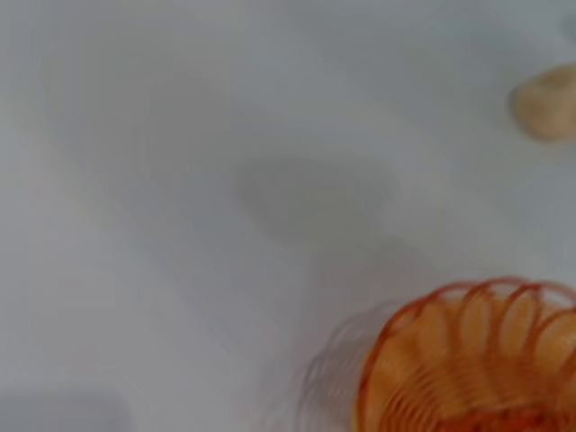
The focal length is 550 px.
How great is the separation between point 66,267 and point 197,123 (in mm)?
125

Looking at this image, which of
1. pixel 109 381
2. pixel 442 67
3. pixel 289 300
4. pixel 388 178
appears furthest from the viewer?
pixel 442 67

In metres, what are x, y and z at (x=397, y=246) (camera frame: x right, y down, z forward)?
(0.074, 0.018, 0.352)

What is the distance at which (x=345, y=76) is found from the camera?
41.8cm

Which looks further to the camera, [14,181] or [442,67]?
[442,67]

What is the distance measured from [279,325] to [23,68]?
0.220 metres

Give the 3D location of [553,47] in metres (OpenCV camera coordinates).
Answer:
(0.256, -0.161, 0.520)

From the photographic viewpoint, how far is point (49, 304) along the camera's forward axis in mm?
273

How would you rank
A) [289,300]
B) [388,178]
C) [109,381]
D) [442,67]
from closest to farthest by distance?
1. [109,381]
2. [289,300]
3. [388,178]
4. [442,67]

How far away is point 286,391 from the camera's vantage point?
28.4cm

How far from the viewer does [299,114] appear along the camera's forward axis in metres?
0.385

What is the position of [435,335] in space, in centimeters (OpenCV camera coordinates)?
(8.3, 6.4, 30.0)

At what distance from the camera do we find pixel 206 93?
0.370 meters

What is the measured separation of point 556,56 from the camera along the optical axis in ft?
1.688

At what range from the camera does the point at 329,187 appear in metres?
0.360

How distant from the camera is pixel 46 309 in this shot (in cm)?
27.1

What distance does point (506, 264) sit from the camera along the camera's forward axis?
36.9 cm

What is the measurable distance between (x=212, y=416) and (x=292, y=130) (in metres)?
0.194

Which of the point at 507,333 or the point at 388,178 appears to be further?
the point at 388,178

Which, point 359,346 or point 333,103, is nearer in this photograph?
point 359,346

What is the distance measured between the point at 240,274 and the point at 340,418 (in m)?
0.093

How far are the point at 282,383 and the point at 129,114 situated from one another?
0.188 m

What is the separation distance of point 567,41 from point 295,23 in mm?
284
